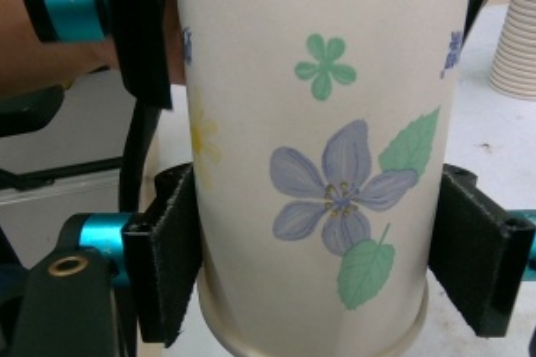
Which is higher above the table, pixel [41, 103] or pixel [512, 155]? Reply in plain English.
The one that's higher is pixel [41, 103].
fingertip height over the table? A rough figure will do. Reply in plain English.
The fingertips are 10 centimeters off the table.
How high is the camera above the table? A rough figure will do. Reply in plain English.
The camera is 18 centimeters above the table.
